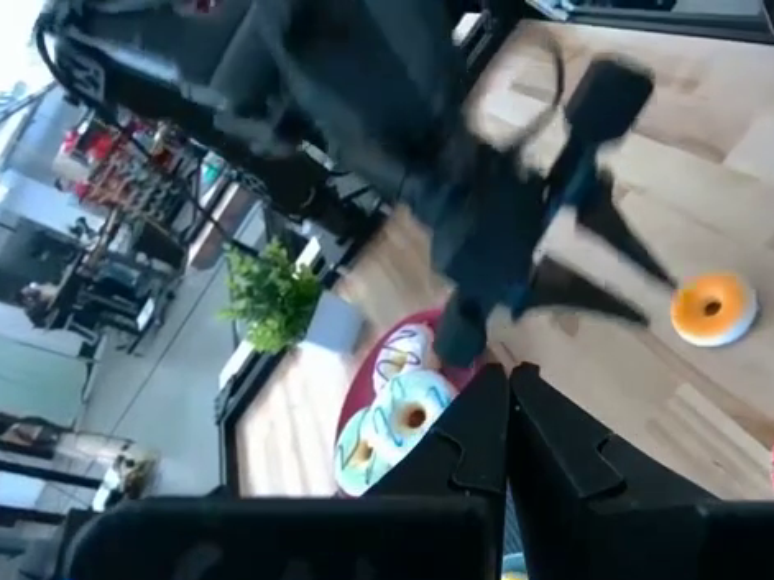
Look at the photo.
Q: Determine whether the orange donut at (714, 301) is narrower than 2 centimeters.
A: No.
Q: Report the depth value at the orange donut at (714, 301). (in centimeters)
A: 32.4 centimeters.
